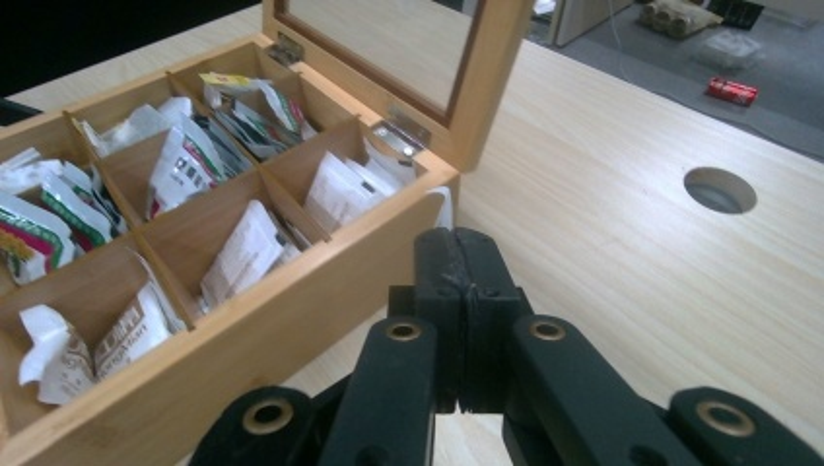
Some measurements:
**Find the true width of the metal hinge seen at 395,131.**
I'd say 1.9 cm.

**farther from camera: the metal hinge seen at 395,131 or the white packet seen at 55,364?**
The metal hinge is the more distant one.

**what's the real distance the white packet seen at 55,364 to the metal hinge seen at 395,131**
It's about 20.5 cm.

